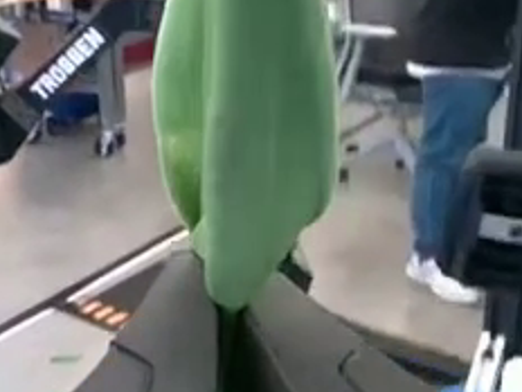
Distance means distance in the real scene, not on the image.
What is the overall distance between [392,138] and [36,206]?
1.840m

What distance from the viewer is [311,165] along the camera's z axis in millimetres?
90

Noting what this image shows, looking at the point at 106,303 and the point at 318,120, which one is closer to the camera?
the point at 318,120

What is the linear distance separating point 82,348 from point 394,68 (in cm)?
185.5

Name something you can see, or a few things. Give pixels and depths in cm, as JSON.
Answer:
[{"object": "long green leaf", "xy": [246, 111], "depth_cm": 8.4}]

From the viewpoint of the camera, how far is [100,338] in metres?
2.387

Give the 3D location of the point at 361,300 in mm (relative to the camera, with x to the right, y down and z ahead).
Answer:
(342, 370, 2715)

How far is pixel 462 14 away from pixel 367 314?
1040 mm

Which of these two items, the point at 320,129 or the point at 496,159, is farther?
the point at 496,159

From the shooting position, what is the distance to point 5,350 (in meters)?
2.313

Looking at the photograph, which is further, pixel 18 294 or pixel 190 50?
pixel 18 294

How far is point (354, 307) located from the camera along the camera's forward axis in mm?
2682

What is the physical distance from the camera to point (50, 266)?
283.8 centimetres

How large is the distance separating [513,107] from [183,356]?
1.922ft

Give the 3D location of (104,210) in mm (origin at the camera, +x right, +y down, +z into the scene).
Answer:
(-733, 68, 3354)

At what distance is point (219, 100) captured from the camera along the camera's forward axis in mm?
83

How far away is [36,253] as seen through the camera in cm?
294.3

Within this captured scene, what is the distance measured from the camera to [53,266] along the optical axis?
2838mm
